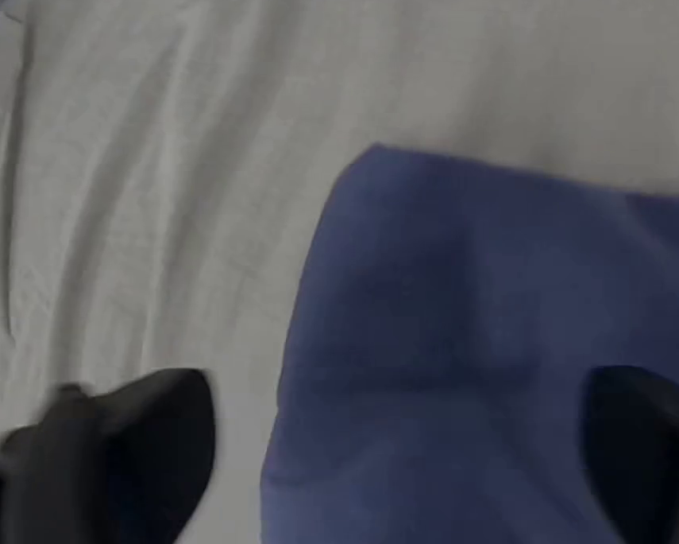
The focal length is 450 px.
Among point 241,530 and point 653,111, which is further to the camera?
point 241,530

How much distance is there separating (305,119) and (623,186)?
15.1 centimetres

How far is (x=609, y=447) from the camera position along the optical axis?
8.6cm

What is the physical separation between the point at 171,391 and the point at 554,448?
12.9cm

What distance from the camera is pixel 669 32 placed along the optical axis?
0.155m

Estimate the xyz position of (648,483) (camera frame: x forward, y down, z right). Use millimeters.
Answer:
(68, 45, 56)

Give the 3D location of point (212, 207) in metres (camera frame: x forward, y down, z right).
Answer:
(0.218, -0.030, -0.063)

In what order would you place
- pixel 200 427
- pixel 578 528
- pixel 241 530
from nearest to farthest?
pixel 200 427 → pixel 578 528 → pixel 241 530

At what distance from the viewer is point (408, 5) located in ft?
0.674

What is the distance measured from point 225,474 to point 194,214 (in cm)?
12.4

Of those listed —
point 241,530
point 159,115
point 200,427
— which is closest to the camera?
point 200,427

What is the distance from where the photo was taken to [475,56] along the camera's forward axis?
18.8 cm

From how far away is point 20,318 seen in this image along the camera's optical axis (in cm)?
25.5

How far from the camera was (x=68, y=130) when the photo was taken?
0.908 feet

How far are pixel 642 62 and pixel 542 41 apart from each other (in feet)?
0.166

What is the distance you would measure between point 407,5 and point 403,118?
7.0 cm

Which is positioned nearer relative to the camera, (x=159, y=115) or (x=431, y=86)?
(x=431, y=86)

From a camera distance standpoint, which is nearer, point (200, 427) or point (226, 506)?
point (200, 427)

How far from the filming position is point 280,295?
0.198 meters

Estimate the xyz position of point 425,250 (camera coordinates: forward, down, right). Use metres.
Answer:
(0.168, -0.008, 0.032)

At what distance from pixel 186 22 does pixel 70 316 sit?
0.655 feet

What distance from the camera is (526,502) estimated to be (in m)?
0.144

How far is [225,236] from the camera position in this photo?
212mm
